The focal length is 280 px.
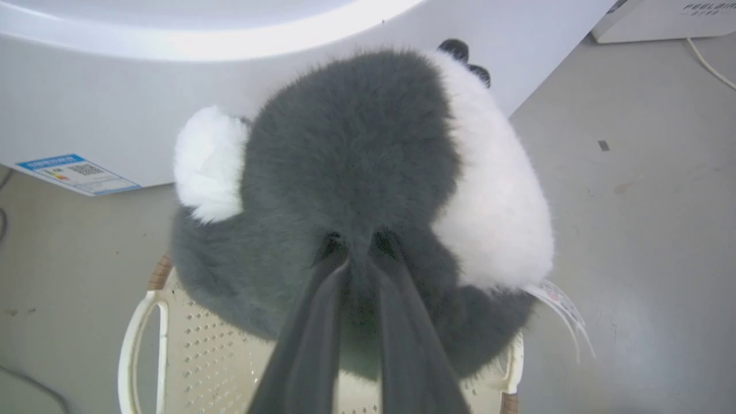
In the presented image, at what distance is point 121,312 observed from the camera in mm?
373

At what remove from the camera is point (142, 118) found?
0.259 meters

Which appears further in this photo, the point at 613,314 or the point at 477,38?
the point at 613,314

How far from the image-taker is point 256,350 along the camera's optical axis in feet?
1.154

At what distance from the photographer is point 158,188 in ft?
1.384

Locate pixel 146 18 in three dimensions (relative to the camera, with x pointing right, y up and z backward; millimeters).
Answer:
(-154, 127, -190)

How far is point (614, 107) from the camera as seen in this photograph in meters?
0.510

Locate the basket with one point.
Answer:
(211, 349)

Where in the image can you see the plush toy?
(368, 167)

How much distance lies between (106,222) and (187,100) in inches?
11.92

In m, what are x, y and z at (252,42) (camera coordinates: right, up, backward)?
(-0.087, 0.121, -0.215)

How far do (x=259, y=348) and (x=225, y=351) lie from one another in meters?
0.050

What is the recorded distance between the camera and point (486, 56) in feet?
0.868

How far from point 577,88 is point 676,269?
0.349 metres

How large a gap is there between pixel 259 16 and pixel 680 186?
687 millimetres

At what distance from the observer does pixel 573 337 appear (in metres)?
0.381

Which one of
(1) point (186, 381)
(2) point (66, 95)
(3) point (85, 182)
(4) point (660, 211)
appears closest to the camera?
(2) point (66, 95)

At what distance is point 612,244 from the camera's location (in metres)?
0.426

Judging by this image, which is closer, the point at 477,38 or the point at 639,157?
the point at 477,38
